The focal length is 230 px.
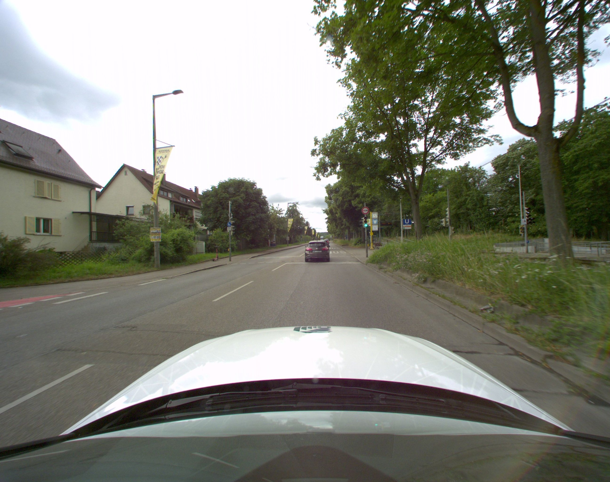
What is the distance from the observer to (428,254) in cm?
780

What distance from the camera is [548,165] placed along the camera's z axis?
517cm

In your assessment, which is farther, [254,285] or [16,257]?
[16,257]

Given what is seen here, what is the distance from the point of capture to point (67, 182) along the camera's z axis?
19774mm

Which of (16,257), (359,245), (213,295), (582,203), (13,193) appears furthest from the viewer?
(359,245)

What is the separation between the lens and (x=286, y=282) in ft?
27.7

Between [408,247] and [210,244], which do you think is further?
[210,244]

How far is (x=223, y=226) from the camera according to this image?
28.2 m

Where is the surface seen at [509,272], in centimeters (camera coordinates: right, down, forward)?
(436, 70, 497)

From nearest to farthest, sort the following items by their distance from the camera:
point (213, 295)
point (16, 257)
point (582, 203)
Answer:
point (213, 295) → point (16, 257) → point (582, 203)

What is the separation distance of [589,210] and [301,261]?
80.5 feet

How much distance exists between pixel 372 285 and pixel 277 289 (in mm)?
3113

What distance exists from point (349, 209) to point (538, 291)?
2939 centimetres

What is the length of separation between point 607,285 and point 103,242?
33.5 m

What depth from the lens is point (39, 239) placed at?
17.8 m

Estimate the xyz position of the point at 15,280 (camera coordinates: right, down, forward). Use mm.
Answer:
(-12041, 1635, 9355)

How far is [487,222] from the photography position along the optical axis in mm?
28667

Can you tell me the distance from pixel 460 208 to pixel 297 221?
47371mm

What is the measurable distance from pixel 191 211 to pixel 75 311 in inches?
1311

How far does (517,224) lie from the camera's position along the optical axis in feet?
82.0

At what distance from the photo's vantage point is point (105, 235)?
24.4 metres

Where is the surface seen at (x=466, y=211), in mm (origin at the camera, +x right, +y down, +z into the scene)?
(21537, -3757, 31206)
